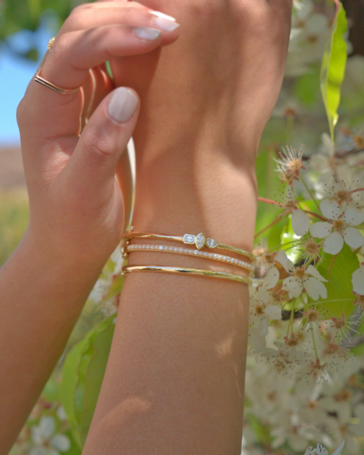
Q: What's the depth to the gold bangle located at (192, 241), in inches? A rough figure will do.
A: Somewhere near 11 inches.
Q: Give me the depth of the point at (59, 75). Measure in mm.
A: About 284 millimetres.
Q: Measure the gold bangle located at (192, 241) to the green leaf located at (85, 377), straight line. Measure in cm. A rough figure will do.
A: Roughly 9 centimetres.
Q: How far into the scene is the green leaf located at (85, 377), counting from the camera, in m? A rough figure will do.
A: 0.31 metres.
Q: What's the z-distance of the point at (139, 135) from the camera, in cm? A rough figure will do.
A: Close to 29 centimetres.
